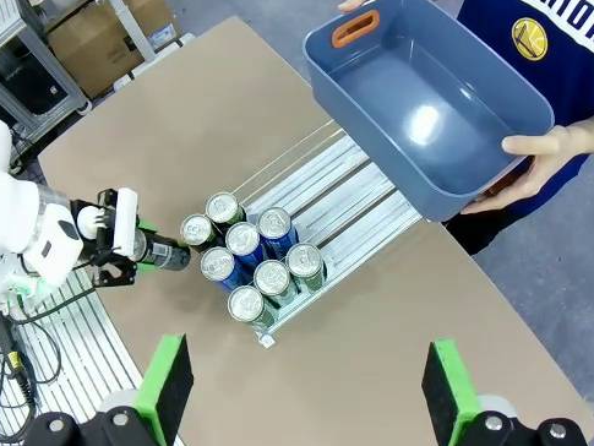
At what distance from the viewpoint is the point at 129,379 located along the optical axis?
2.864 feet

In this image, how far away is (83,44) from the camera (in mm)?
1787

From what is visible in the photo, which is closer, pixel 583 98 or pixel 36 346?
pixel 583 98

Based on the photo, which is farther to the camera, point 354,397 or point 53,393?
point 53,393

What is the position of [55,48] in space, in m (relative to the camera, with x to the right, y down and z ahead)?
(-1.163, -0.840, 1.790)

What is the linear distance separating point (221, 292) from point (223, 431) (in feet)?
0.817

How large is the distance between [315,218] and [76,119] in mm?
1775

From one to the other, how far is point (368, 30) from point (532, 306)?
4.627 ft

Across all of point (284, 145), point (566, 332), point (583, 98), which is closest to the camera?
point (583, 98)

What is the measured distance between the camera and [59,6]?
1857 mm

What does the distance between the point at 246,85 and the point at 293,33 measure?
1279 mm

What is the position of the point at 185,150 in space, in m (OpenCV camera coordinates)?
(-0.230, -0.150, 0.884)

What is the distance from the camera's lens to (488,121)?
55.4 centimetres

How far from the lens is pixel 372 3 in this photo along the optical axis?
21.26 inches

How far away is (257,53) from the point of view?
0.949m

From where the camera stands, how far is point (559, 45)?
0.489 m

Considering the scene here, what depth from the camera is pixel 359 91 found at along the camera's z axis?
602 millimetres

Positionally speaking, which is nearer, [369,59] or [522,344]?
[369,59]

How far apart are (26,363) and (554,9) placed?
1.246 m

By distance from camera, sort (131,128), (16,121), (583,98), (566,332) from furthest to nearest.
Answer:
(16,121) → (566,332) → (131,128) → (583,98)

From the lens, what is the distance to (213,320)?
0.761 meters

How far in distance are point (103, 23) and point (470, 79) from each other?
72.86 inches

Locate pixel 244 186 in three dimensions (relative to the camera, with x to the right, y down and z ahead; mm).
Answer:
(-101, -69, 840)
